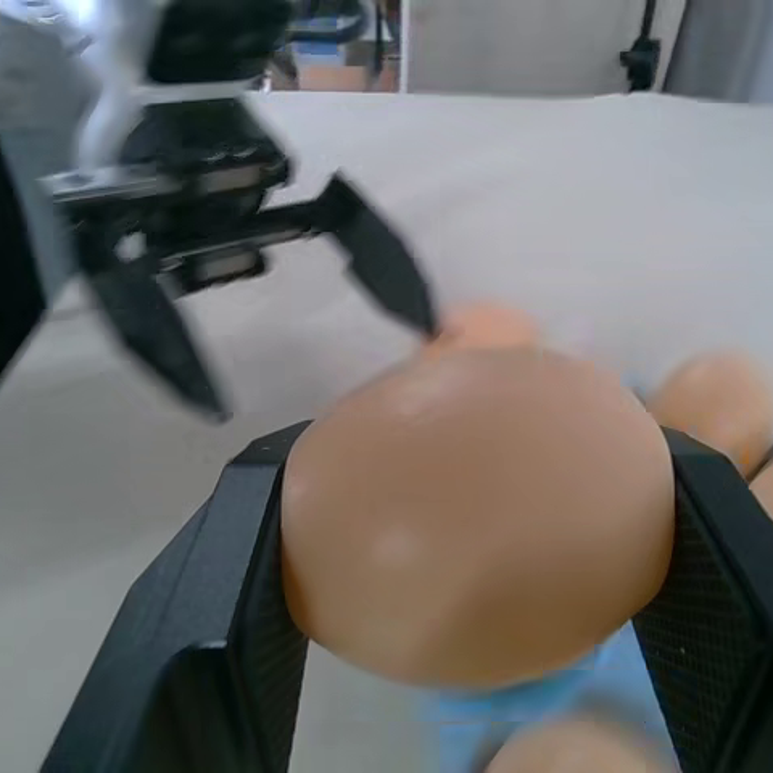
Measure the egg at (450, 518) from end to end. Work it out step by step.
Actual size ≈ 4.4 cm
Endpoints: (282, 518), (673, 518)
Size in pixels = 673 - 282 = 391 px
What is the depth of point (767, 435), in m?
0.188
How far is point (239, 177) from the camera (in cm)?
20.1
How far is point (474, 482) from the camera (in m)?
0.066
